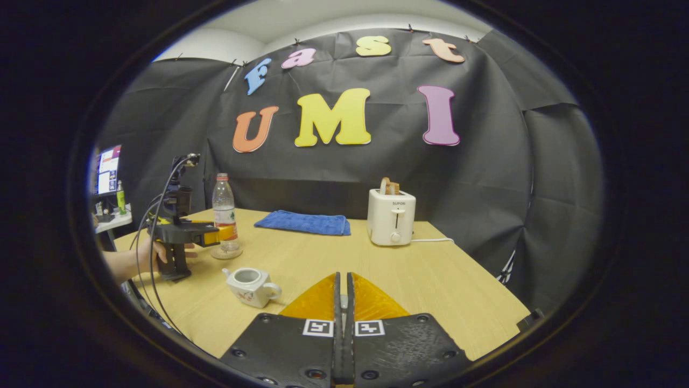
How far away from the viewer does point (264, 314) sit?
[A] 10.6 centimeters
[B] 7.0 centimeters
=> B
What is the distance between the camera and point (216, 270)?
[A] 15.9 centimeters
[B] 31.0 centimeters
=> B
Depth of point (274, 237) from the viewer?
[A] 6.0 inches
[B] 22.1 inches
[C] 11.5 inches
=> B
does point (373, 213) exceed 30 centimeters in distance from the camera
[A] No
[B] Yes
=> B
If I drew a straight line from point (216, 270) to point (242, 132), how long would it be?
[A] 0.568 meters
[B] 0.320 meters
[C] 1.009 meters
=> C
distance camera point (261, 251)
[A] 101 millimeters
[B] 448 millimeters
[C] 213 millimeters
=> B
